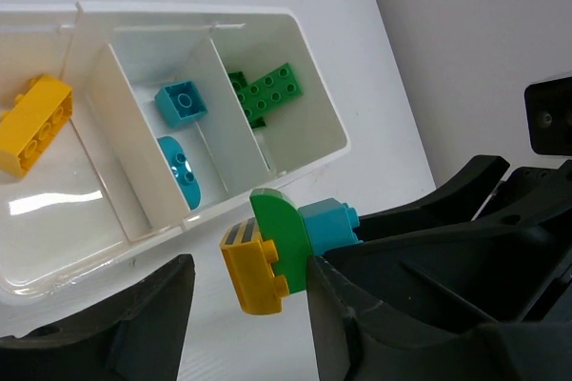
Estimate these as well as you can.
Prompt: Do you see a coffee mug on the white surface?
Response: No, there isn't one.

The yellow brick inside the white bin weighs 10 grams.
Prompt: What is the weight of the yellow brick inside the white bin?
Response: The yellow brick inside the white bin weighs 10 grams.

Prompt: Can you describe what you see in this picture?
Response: Black gripper fingers are near a cluster of yellow, green and blue toy bricks, next to a white divided bin holding more toy bricks sorted by colour.

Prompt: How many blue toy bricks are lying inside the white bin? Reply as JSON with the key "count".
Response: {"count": 2}

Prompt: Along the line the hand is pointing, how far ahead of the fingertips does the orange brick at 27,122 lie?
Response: 0.112 m

